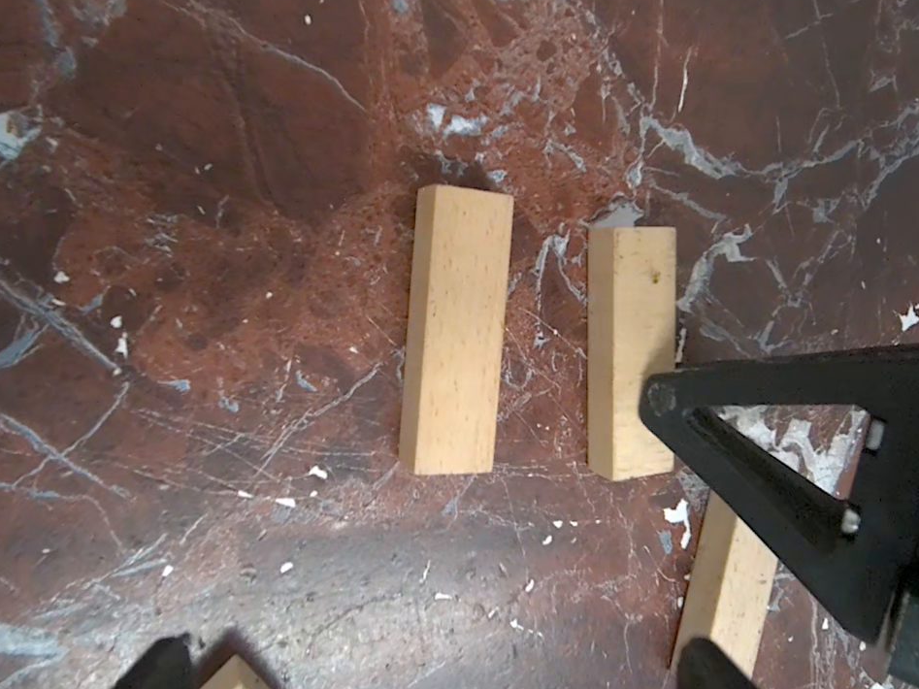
In reality, the plain light-wood plank at pixel 462,218 is 0.027 metres wide.
